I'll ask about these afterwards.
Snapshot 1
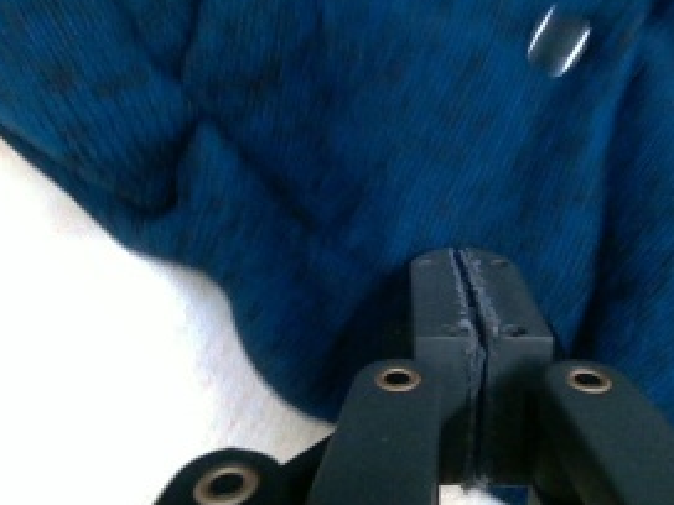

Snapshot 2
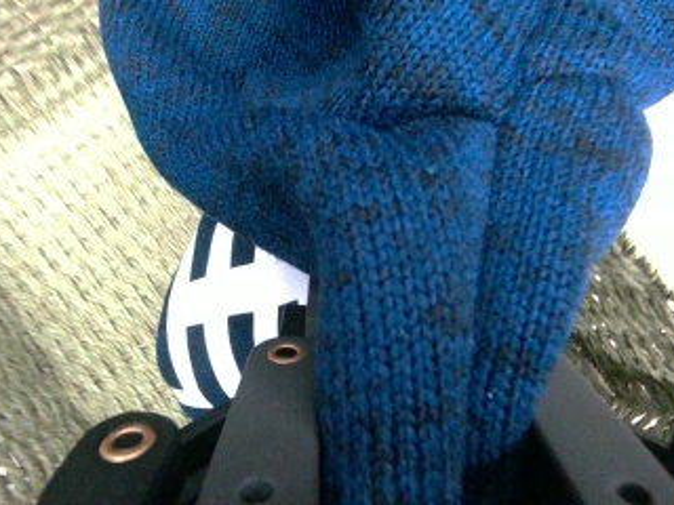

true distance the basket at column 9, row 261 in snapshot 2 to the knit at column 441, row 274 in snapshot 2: 29.7 cm
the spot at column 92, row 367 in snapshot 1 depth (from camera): 11.9 cm
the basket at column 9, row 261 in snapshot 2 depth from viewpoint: 27.1 cm
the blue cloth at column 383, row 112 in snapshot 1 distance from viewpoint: 10.2 cm
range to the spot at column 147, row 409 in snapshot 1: 11.6 cm
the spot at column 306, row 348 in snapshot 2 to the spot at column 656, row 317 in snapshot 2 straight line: 16.3 cm
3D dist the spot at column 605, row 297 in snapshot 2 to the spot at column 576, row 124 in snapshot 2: 16.3 cm
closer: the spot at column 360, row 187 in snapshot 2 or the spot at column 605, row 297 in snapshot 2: The spot at column 360, row 187 in snapshot 2
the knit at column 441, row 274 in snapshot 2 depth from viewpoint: 6.0 cm
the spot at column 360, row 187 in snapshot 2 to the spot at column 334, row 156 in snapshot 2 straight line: 0.7 cm
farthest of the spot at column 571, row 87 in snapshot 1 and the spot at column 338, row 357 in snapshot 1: The spot at column 571, row 87 in snapshot 1
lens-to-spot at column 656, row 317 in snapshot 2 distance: 17.8 cm
